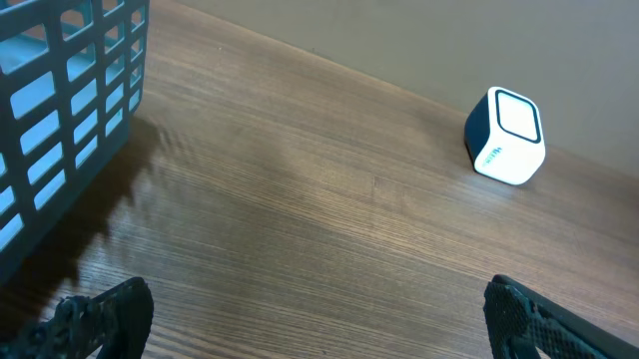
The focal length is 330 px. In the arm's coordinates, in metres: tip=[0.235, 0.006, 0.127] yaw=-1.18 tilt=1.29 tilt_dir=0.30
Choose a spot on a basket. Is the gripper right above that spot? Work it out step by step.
Basket: at (72, 40)
Where the gripper would land: below the image
Error right in the image: about -0.126 m
Error up in the image: about 0.116 m
Image right, in the arm's axes = (cos(yaw), sin(yaw)) = (cos(-1.18), sin(-1.18)) = (0.381, -0.925)
Image up, in the arm's axes = (-sin(yaw), cos(yaw)) = (0.925, 0.381)
Move = error right * image right + error up * image up = -0.126 * (0.381, -0.925) + 0.116 * (0.925, 0.381) = (0.059, 0.161) m
Goal = tip + move = (0.235, 0.006) + (0.059, 0.161) = (0.294, 0.167) m
Distance to move = sqrt(0.059^2 + 0.161^2) = 0.171 m
Lined up (within 0.02 m)? 0.171 >= 0.02, so no
